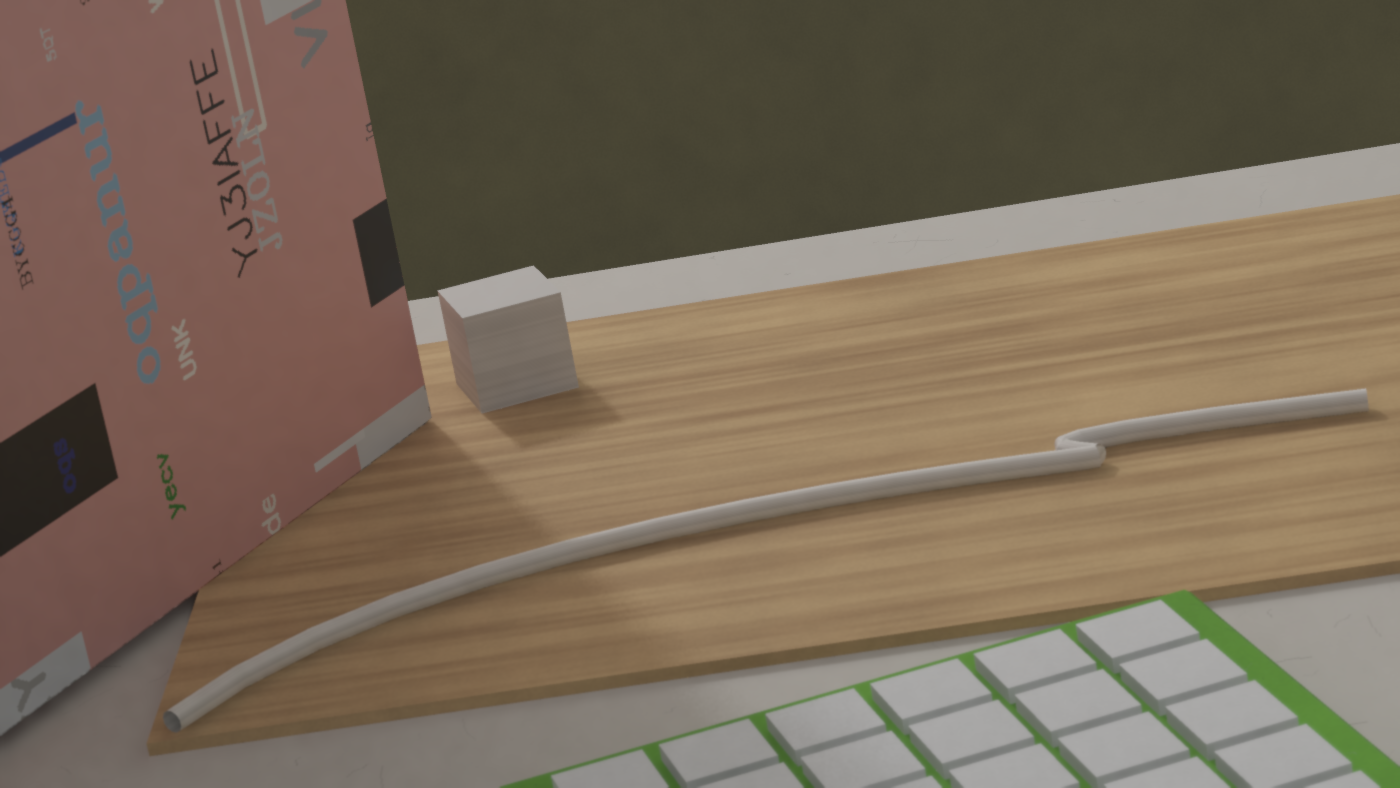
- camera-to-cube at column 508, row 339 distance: 81.0 centimeters
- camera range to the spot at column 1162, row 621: 62.1 centimeters
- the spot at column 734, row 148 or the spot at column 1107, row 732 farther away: the spot at column 734, row 148
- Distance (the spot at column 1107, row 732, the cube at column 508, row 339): 25.7 centimeters
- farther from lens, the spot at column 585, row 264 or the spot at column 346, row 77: the spot at column 585, row 264
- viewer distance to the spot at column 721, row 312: 84.9 centimeters
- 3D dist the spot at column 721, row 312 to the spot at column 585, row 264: 41.9 centimeters
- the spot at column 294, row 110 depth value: 76.5 centimeters
